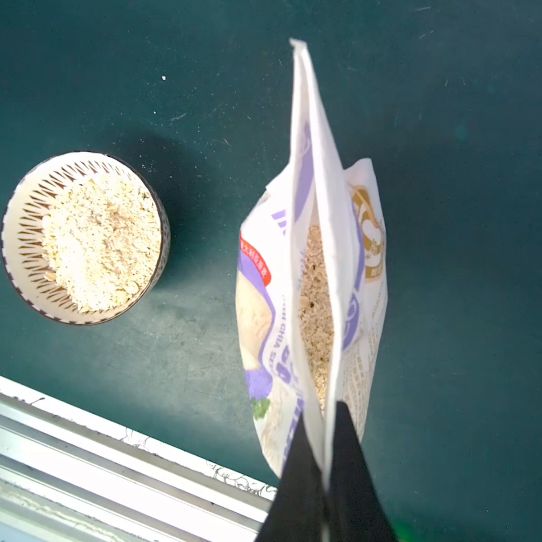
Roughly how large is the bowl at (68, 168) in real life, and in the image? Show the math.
True size ≈ 11.4 cm
Edges: (26, 174), (137, 301)
Size in pixels = √((137 - 26)² + (301 - 174)²) = 169 px
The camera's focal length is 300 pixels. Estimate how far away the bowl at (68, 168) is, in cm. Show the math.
Distance from the camera = focal length · true size / size in pixels = 300 · 11.4 / 169 = 20.2 cm
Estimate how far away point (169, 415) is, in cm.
26.8
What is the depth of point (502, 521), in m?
0.271
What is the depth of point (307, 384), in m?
0.065
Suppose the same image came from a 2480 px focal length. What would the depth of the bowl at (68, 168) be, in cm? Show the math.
Distance from the camera = focal length · true size / size in pixels = 2480 · 11.4 / 169 = 167.3 cm
